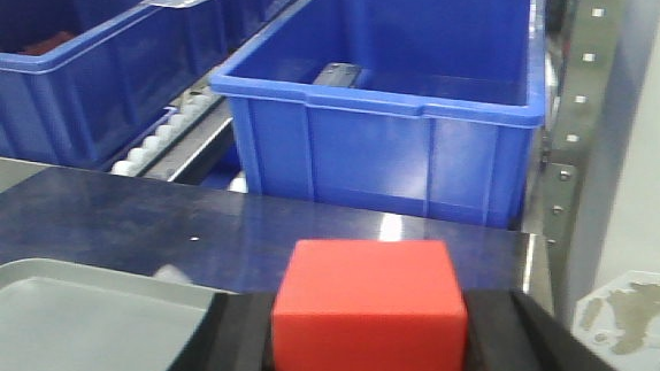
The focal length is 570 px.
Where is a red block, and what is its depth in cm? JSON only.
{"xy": [371, 338], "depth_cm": 9.5}
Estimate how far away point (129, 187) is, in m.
0.67
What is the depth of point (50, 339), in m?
0.44
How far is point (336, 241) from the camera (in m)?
0.12
